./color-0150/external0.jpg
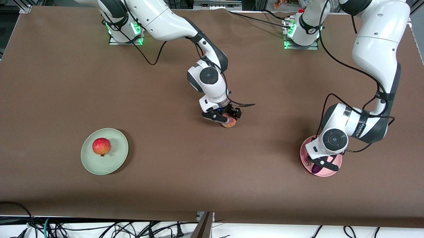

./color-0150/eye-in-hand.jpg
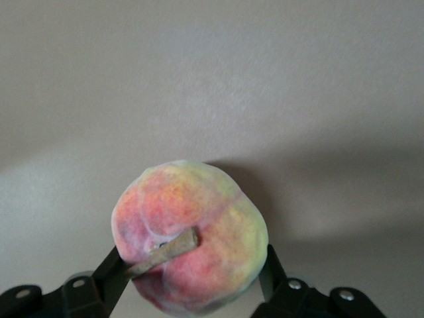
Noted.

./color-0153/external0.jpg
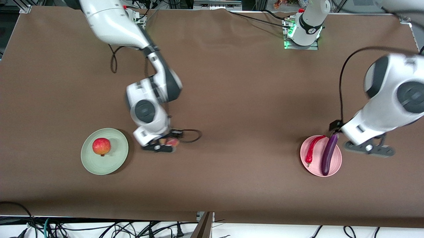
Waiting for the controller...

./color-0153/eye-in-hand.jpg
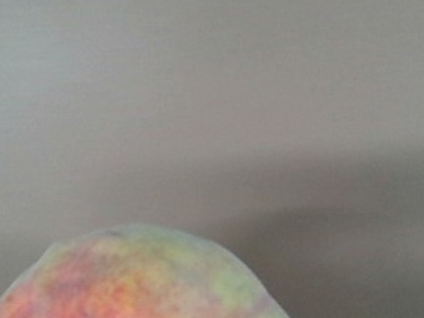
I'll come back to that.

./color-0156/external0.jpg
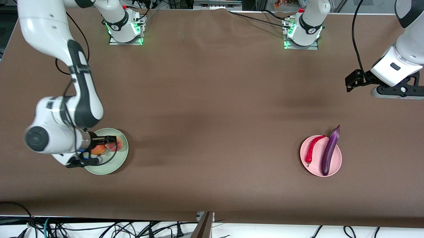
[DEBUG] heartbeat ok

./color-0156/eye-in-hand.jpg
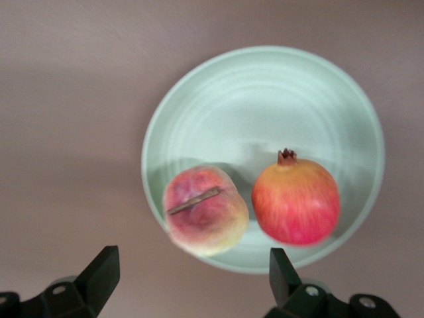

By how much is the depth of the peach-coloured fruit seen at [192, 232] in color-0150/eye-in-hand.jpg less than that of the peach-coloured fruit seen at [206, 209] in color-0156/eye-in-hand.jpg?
4.0in

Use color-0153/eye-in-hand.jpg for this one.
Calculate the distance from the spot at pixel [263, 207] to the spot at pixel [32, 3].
4.8in

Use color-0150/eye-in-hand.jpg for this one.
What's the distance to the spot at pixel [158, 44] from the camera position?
6.6in

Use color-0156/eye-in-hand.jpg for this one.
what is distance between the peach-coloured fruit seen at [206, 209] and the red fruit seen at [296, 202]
2.9in

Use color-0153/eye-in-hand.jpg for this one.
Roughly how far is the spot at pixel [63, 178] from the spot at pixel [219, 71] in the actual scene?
3.0in

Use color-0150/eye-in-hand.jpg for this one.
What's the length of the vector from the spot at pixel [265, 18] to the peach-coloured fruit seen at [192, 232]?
5.0in

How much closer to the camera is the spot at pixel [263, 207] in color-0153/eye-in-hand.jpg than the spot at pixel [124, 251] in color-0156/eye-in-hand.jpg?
2.6in

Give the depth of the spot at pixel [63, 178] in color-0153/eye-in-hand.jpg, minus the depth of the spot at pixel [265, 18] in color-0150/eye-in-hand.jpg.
3.5in

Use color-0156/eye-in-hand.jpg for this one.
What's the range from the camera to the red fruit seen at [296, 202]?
8.3in

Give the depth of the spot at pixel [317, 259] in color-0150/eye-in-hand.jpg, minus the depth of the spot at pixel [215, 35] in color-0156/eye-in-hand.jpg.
-3.3in

